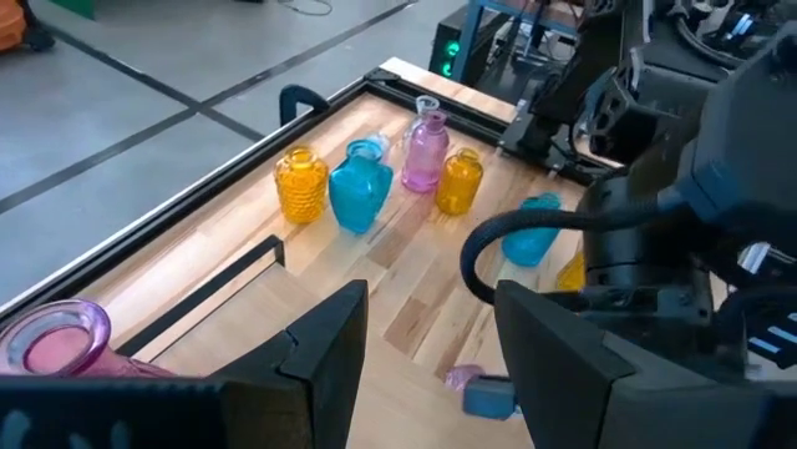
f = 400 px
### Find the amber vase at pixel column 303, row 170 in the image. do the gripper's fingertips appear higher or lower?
Lower.

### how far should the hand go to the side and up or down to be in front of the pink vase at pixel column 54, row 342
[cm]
13.3 centimeters left, 3.1 centimeters down.

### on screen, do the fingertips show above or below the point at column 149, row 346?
Above.

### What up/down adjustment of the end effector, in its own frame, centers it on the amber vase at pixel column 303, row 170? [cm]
5.3 centimeters down.

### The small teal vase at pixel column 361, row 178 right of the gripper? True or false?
False.

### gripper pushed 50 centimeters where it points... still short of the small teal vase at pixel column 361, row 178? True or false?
False.

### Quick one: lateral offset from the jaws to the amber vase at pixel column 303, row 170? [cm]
13.8 centimeters left.

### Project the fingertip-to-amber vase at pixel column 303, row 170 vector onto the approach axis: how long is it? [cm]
About 41.8 centimeters.

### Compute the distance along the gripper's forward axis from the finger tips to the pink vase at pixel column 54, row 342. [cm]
About 2.2 centimeters.

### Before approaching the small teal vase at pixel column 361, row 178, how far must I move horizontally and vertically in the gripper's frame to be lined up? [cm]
6.1 centimeters left, 6.2 centimeters down.

